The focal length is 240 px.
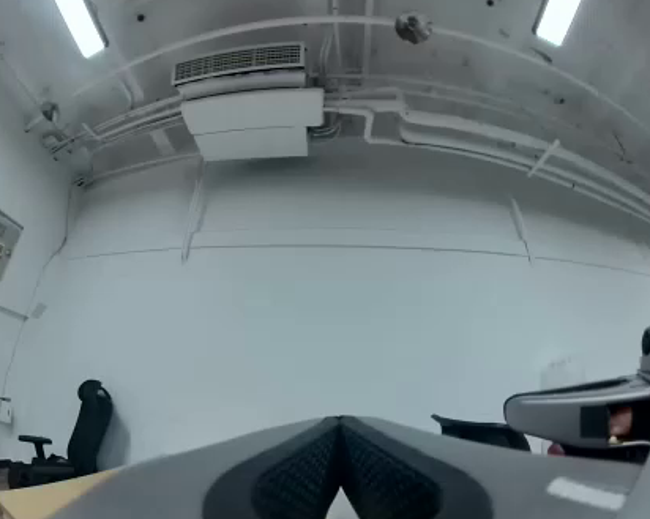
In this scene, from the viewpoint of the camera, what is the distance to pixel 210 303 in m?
1.478

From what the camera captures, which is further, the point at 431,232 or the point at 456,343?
the point at 431,232

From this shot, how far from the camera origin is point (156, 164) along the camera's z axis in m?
2.134

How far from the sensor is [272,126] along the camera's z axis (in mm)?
1671

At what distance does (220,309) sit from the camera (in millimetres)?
1452

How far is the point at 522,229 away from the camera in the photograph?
1.734 metres

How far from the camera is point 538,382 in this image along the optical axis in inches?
43.83

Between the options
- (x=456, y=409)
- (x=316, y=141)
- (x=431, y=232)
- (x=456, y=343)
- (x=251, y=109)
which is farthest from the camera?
(x=316, y=141)

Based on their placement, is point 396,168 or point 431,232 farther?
point 396,168

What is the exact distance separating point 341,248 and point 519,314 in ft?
4.545

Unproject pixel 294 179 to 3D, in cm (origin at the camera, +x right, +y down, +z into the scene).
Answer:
(-26.6, -69.6, 205.5)

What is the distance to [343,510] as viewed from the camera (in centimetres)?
81.8

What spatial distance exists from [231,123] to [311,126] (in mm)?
583

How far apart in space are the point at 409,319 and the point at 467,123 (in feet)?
4.694

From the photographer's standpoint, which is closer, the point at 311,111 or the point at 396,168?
the point at 311,111

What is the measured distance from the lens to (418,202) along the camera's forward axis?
6.238 ft

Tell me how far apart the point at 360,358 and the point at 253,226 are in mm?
1235

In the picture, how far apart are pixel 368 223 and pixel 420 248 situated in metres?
0.429

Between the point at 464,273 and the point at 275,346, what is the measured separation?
137.4cm

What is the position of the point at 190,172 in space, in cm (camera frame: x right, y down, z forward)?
(-128.3, -86.1, 214.2)

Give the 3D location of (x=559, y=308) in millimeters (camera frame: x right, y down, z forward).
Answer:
(1865, 310, 1376)

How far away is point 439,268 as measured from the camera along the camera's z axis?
5.107 feet

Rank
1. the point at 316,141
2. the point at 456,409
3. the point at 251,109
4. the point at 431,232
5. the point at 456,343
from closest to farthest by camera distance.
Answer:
the point at 456,409 → the point at 456,343 → the point at 251,109 → the point at 431,232 → the point at 316,141
